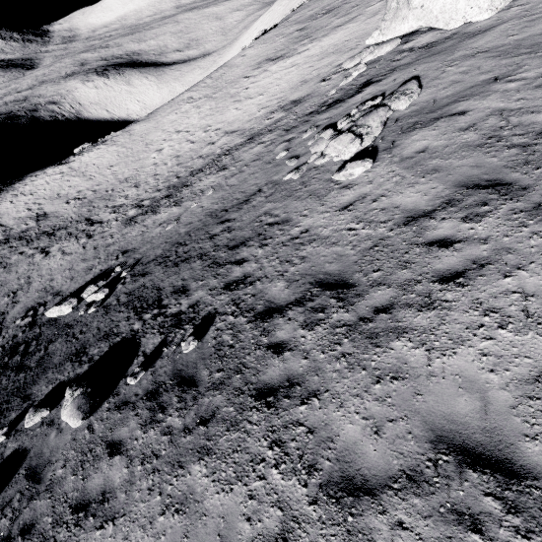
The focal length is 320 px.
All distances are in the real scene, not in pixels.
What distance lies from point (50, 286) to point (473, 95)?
24132 millimetres

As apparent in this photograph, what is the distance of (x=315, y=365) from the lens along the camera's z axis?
6006 mm

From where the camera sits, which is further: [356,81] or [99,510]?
[356,81]

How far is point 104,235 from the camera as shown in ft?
79.7

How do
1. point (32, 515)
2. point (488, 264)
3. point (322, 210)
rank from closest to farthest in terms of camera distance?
point (488, 264) < point (32, 515) < point (322, 210)

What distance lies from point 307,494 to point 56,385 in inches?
373

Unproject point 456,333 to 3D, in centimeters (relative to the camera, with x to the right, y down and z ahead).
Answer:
(307, 103, 508)

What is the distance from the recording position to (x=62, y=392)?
9892 millimetres

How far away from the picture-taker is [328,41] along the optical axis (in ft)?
93.1

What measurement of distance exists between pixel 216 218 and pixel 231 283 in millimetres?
5951

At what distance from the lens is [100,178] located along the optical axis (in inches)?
1428

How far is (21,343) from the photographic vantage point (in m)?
15.3

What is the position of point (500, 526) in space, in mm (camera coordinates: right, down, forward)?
(2533, 2821, 3386)

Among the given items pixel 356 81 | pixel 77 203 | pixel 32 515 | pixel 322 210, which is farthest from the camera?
pixel 77 203

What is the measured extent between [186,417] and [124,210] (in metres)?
24.1

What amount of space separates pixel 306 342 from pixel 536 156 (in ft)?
22.3

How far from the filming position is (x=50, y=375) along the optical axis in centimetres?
1116

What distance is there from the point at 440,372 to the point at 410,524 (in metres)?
2.07

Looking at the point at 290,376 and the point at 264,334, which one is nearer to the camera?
the point at 290,376

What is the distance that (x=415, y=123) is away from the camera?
1067cm

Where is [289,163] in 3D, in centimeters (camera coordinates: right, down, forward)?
(87, -499, 1451)

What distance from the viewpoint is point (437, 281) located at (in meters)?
5.96

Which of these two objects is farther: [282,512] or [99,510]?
[99,510]
